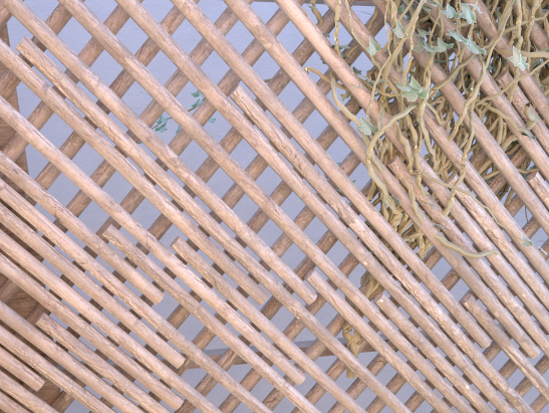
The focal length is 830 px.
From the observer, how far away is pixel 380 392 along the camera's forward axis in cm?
206

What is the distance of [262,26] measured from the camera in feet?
6.34

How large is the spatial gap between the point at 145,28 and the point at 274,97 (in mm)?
287

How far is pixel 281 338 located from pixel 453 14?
761 millimetres

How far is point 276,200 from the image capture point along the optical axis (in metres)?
2.02

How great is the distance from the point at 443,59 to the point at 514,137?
244 mm

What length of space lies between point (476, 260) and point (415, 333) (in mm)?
232

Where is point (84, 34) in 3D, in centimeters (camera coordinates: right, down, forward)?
(-65, -54, 330)

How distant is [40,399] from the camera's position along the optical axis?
72.7 inches

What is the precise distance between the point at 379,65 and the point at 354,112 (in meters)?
0.12

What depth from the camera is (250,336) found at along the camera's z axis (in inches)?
77.2

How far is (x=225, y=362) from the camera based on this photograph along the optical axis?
79.1 inches

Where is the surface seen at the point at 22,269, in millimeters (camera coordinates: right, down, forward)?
(-540, 138, 1874)

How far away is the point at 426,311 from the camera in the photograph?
210 centimetres

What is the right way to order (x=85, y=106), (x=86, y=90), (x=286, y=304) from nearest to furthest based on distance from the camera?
(x=85, y=106), (x=286, y=304), (x=86, y=90)

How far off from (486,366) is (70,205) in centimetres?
109

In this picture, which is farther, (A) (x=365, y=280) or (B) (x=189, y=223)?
(A) (x=365, y=280)

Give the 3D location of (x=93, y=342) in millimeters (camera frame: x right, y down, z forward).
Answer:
(-400, 290, 1863)

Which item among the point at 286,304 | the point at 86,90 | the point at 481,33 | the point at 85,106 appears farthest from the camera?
the point at 86,90

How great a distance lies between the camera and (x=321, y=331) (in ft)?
6.59

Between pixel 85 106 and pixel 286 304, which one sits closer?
pixel 85 106

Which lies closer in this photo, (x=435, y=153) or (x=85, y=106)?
(x=85, y=106)

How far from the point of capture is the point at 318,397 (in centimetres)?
208
